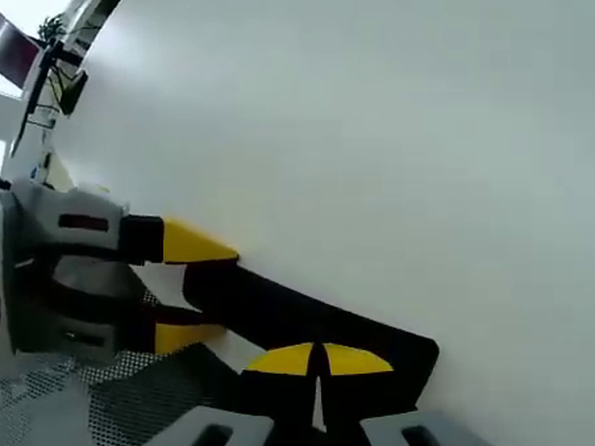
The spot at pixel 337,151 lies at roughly 15cm from the camera.
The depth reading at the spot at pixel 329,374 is 8cm.
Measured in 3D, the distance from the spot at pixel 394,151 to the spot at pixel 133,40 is 43cm.
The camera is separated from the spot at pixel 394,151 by 13cm.
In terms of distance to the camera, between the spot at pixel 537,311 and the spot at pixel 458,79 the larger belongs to the spot at pixel 458,79.
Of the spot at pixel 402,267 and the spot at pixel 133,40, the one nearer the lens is the spot at pixel 402,267.
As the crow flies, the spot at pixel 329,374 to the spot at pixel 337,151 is 11cm.
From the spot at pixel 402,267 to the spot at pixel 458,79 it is 11cm.
